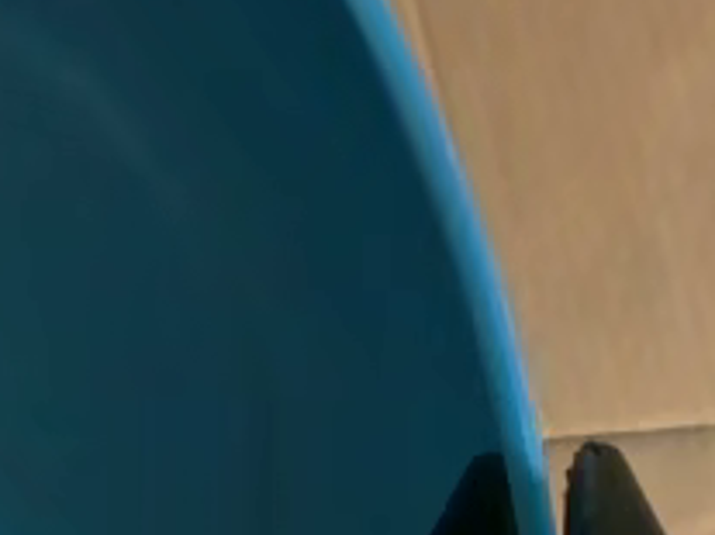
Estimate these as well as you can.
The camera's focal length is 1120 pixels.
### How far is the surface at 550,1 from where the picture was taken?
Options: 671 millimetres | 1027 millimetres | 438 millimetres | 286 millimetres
286 millimetres

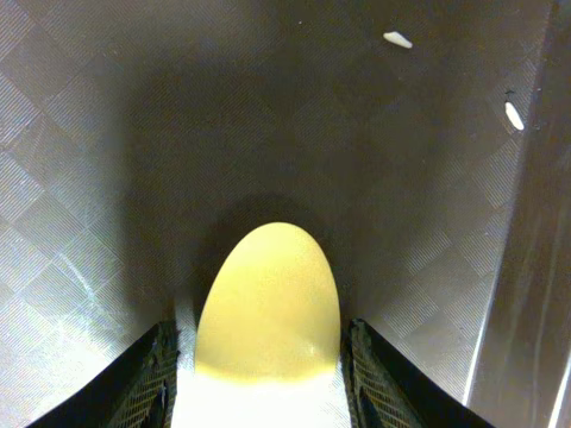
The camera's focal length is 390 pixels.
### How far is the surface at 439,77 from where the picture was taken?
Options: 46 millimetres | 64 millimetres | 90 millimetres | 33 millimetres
90 millimetres

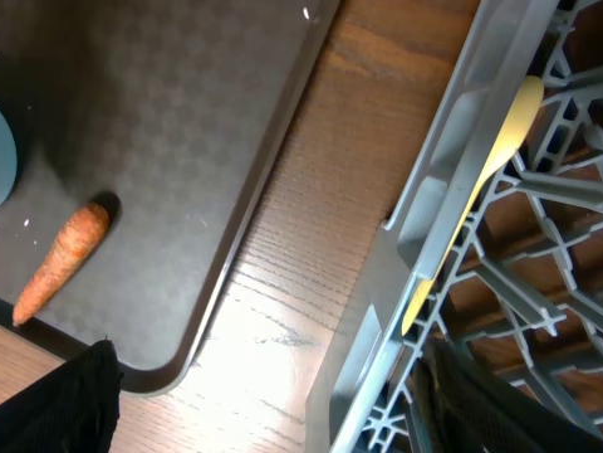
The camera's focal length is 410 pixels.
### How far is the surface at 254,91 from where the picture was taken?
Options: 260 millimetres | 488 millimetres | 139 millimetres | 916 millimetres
260 millimetres

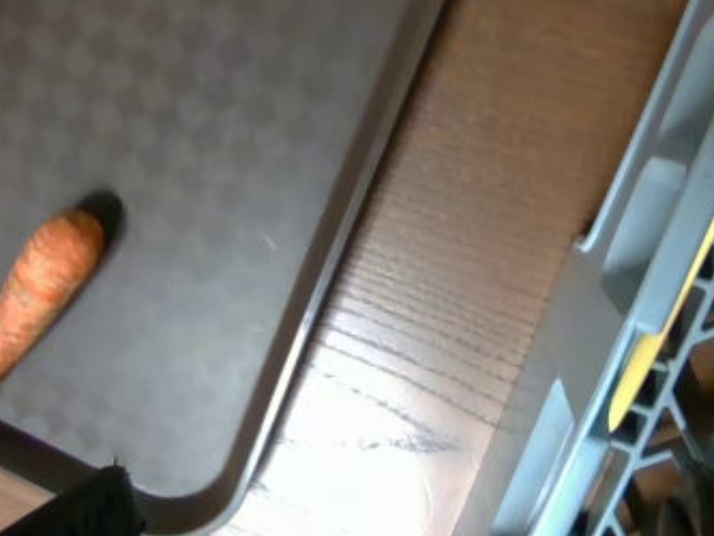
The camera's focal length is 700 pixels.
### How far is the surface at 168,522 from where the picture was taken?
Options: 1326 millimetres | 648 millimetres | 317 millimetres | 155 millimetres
317 millimetres

